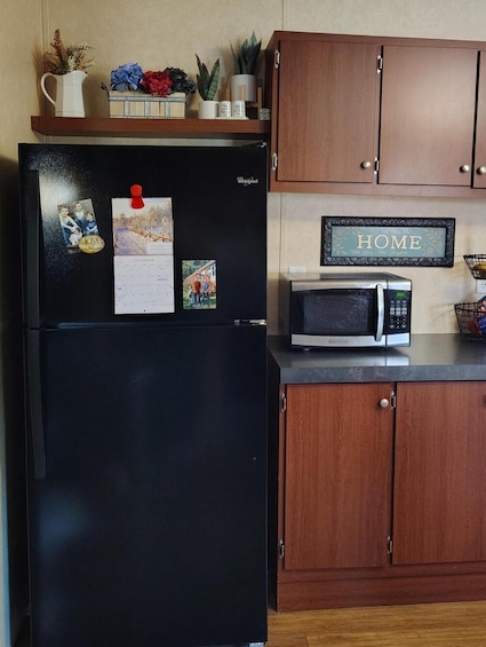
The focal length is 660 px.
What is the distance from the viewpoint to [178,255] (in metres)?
2.17

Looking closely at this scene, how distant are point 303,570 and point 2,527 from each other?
1113mm

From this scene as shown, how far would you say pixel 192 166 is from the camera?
2.14 meters

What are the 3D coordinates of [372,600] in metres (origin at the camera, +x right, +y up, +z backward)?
(0.51, -1.08, -2.64)

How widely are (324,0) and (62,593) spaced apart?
253 centimetres

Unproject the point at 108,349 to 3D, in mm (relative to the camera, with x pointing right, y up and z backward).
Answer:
(-441, -83, -2183)

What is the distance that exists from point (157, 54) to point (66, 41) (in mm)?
373

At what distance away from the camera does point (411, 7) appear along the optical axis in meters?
2.80

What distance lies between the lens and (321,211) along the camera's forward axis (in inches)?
115

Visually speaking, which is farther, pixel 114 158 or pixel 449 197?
pixel 449 197

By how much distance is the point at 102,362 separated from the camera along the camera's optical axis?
219cm

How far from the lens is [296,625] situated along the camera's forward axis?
2525mm

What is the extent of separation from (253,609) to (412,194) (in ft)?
5.53

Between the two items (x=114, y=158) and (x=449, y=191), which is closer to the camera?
(x=114, y=158)

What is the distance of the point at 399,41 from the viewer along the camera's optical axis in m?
2.54

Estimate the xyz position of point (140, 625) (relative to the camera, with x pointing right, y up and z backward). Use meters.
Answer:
(-0.35, -1.02, -2.31)

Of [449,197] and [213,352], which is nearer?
[213,352]

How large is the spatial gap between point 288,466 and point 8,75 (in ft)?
5.62

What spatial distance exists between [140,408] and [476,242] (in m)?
1.75

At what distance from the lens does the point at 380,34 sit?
2822 millimetres

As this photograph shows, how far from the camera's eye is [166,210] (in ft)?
7.01
